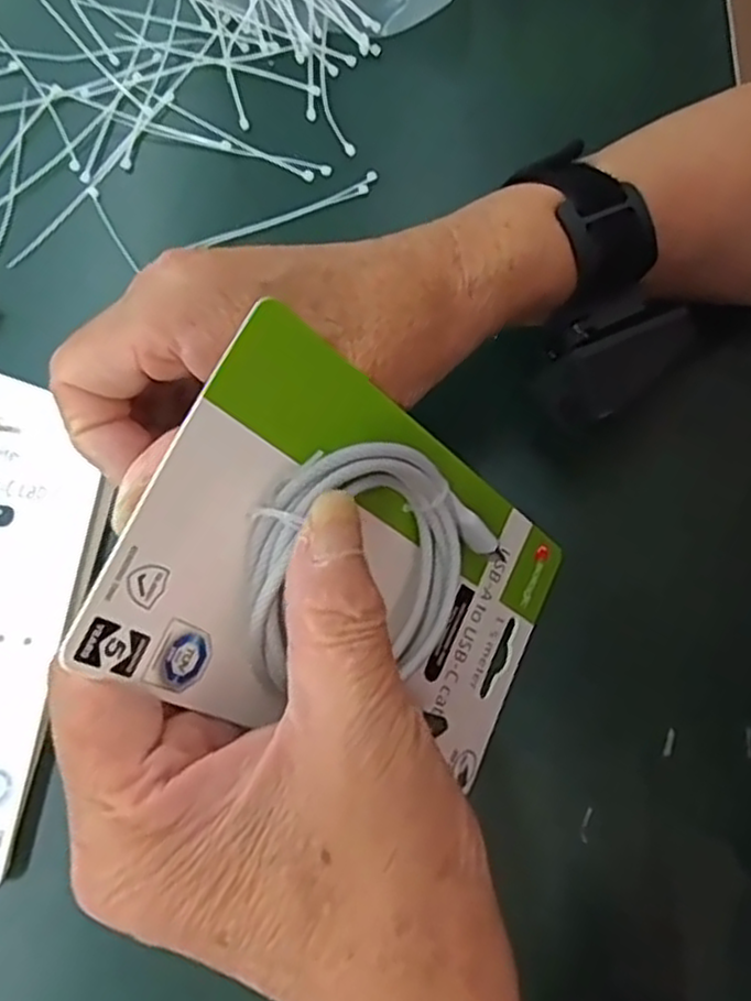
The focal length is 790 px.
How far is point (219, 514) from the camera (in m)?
0.24
